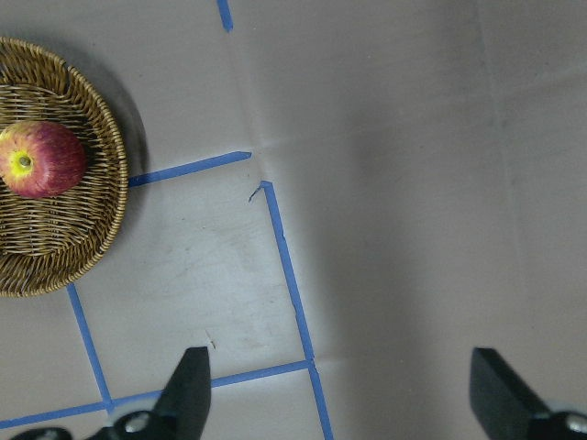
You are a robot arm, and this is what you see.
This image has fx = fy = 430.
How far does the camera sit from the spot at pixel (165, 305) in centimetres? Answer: approximately 46.7 cm
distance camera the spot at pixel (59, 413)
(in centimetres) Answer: approximately 49.5 cm
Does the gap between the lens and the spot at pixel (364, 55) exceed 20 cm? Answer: yes
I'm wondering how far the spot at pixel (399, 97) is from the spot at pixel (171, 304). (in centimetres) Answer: approximately 32.3 cm
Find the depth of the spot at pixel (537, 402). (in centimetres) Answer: approximately 10.5 cm
